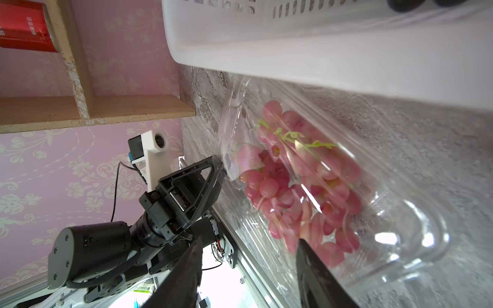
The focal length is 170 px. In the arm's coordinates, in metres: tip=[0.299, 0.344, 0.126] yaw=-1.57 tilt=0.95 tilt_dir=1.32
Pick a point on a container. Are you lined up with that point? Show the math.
Container: at (358, 207)
Where the gripper would land if lowered straight down: (347, 190)
Error right in the picture ≈ 0.013 m
Error up in the picture ≈ -0.008 m
Picture right, in the arm's axes = (cos(yaw), sin(yaw)) = (cos(-1.57), sin(-1.57)) = (0.001, -1.000)
Picture up, in the arm's axes = (-sin(yaw), cos(yaw)) = (1.000, 0.001)
Move = error right · picture right + error up · picture up = 0.013 · (0.001, -1.000) + (-0.008) · (1.000, 0.001) = (-0.008, -0.013) m
Goal = tip + move = (0.299, 0.344) + (-0.008, -0.013) = (0.291, 0.331) m
Distance to move = √((-0.008)² + (-0.013)²) = 0.015 m
Lined up (within 0.02 m)? 0.015 < 0.02, so yes
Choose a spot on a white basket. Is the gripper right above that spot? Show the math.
White basket: at (420, 55)
Where the gripper would land if lowered straight down: (347, 190)
Error right in the picture ≈ 0.053 m
Error up in the picture ≈ 0.083 m
Picture right, in the arm's axes = (cos(yaw), sin(yaw)) = (cos(-1.57), sin(-1.57)) = (0.001, -1.000)
Picture up, in the arm's axes = (-sin(yaw), cos(yaw)) = (1.000, 0.001)
Move = error right · picture right + error up · picture up = 0.053 · (0.001, -1.000) + 0.083 · (1.000, 0.001) = (0.083, -0.053) m
Goal = tip + move = (0.299, 0.344) + (0.083, -0.053) = (0.382, 0.291) m
Distance to move = √(0.083² + (-0.053)²) = 0.098 m
Lined up (within 0.02 m)? 0.098 ≥ 0.02, so no
